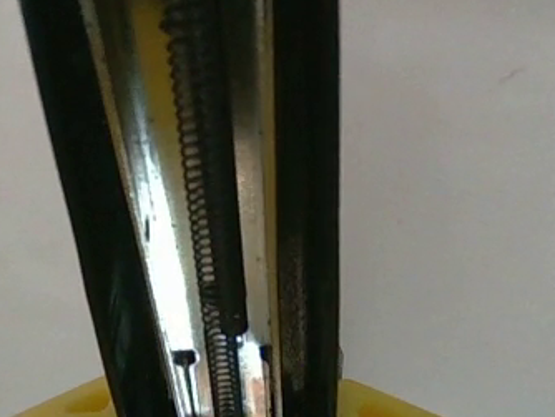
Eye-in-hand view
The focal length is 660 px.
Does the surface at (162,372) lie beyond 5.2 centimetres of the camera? Yes.
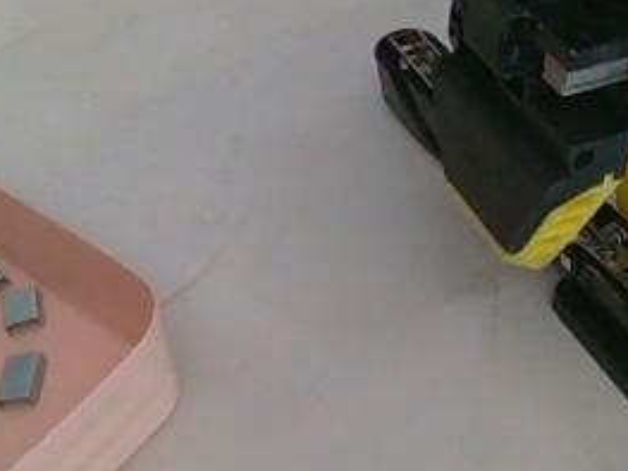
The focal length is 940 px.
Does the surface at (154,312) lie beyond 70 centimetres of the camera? No.
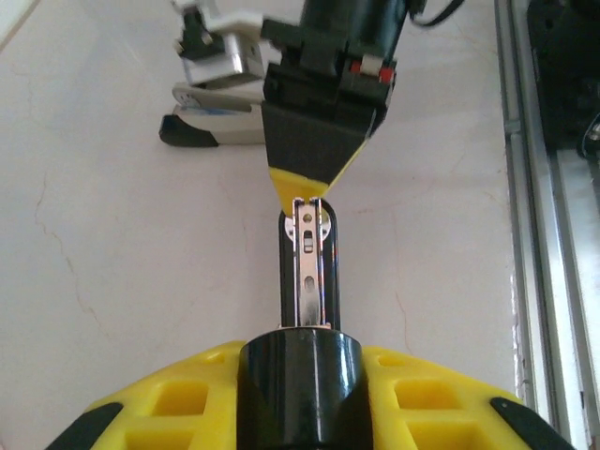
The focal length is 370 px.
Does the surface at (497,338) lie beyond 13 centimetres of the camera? Yes.
